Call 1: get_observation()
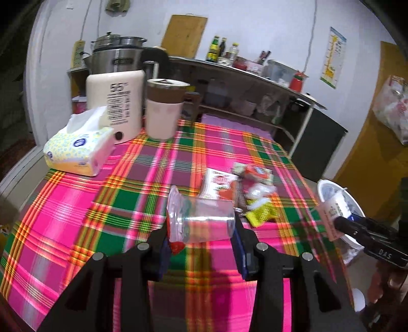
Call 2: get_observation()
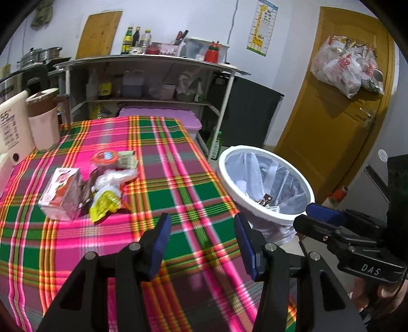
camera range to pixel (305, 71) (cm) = 104.0
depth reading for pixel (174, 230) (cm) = 18.7
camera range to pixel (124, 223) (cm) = 17.5
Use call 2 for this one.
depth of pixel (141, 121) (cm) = 39.6
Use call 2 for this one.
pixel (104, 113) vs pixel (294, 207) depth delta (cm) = 64.8
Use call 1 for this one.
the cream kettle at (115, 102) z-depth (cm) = 25.1
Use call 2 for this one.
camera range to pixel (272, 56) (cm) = 109.8
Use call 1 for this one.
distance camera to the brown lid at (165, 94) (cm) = 27.8
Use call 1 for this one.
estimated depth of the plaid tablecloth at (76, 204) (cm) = 17.3
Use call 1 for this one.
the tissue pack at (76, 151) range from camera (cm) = 18.7
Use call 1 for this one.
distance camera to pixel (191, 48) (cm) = 90.8
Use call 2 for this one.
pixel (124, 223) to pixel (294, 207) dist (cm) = 37.2
